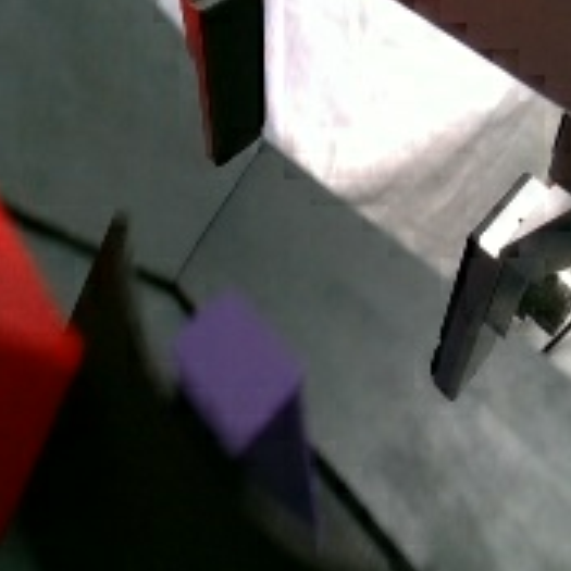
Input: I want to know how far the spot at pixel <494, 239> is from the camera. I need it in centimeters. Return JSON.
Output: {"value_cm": 10.0}
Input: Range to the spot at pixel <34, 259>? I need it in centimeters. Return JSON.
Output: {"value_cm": 32.5}
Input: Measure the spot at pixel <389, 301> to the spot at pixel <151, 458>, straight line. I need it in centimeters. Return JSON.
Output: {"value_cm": 34.5}
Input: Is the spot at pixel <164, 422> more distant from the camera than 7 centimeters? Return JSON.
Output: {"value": true}
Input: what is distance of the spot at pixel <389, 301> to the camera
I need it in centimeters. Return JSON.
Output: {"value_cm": 45.0}
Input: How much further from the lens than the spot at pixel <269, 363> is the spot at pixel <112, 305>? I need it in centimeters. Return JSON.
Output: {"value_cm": 2.9}
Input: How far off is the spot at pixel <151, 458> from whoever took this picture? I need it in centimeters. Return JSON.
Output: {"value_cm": 13.0}
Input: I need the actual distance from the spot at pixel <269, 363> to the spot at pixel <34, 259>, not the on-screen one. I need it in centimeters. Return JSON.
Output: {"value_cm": 25.6}
